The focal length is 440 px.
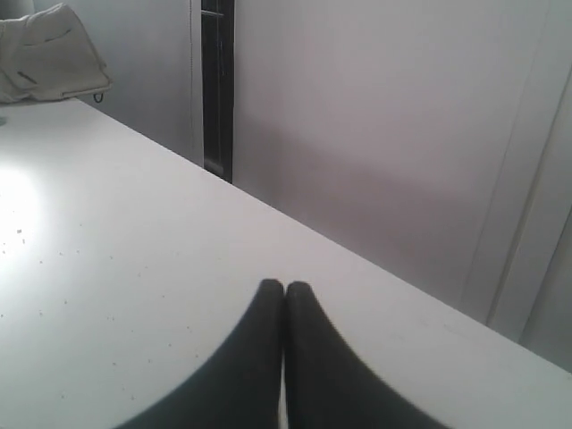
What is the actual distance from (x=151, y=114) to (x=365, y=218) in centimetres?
82.1

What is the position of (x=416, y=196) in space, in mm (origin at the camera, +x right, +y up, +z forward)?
(278, -2, 937)

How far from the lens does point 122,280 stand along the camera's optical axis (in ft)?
1.454

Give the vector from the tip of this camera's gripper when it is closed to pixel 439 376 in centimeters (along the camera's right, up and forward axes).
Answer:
(11.7, -10.5, 22.1)

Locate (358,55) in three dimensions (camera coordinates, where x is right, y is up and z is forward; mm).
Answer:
(156, 295, 934)

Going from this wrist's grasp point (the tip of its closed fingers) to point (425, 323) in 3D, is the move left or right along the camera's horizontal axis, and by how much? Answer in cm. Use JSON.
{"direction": "right", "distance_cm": 12.4}

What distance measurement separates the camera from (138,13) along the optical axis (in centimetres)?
134.9

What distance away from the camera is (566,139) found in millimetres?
695

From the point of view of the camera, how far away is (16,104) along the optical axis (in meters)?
1.064

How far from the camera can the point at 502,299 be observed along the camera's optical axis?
84.9 centimetres

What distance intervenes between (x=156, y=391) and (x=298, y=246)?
0.237m

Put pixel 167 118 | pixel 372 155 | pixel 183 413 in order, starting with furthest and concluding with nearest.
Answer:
pixel 167 118 → pixel 372 155 → pixel 183 413

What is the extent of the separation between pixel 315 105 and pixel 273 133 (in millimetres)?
187

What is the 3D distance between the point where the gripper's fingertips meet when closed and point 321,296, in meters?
0.318

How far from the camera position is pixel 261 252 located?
1.640ft

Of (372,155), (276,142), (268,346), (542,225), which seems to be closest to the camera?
(268,346)

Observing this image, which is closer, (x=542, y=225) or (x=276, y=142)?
(x=542, y=225)

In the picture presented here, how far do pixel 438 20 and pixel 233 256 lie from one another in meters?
0.591

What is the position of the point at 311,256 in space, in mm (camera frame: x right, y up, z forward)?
(30, -69, 497)

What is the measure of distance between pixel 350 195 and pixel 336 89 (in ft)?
0.830

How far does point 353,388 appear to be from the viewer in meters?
0.067

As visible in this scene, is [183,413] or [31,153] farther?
[31,153]

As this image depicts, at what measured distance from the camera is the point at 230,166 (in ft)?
4.531

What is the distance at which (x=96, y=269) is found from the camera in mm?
459

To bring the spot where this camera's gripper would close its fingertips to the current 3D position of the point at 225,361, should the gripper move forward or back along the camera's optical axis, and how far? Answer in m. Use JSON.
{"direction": "back", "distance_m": 0.041}

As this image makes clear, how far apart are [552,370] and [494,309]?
0.567 metres

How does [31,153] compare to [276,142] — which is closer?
[31,153]
